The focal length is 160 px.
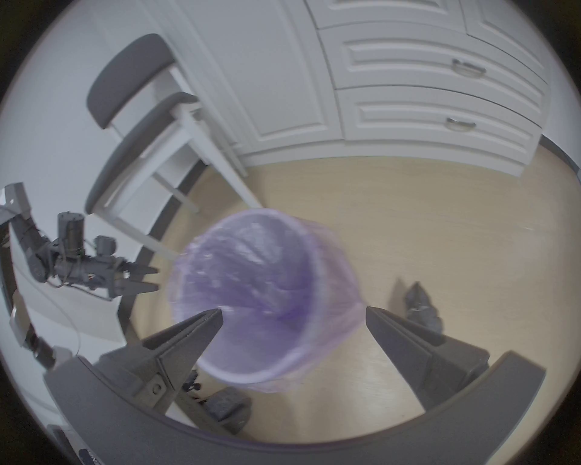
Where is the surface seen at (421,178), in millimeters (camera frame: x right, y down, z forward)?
(435, -181, 411)

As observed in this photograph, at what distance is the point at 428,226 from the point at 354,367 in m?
0.39

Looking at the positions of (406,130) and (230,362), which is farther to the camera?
(406,130)

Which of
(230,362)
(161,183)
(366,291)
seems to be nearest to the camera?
(230,362)

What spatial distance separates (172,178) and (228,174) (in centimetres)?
81.9

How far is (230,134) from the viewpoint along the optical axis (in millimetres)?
613

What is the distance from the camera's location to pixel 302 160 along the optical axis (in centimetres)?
66.1

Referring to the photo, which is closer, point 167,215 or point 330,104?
point 330,104

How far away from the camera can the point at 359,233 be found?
0.41 meters

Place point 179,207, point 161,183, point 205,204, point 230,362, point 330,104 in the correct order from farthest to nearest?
point 179,207, point 205,204, point 161,183, point 330,104, point 230,362

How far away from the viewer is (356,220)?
43.1 centimetres

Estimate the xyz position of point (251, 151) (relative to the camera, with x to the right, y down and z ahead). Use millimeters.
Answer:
(-187, -385, 683)

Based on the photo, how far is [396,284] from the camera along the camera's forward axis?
0.31 m

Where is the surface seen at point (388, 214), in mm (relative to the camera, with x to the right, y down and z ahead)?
(280, -52, 400)

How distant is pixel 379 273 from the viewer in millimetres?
340

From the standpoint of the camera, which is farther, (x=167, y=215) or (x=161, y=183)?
(x=167, y=215)

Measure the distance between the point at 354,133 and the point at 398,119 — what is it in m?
0.16

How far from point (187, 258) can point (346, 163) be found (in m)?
0.59

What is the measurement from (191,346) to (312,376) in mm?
354

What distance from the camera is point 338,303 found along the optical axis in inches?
6.27

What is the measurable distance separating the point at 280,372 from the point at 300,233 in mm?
150

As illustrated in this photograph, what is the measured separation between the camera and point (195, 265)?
0.24 metres

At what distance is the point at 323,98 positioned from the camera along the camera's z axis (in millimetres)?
393
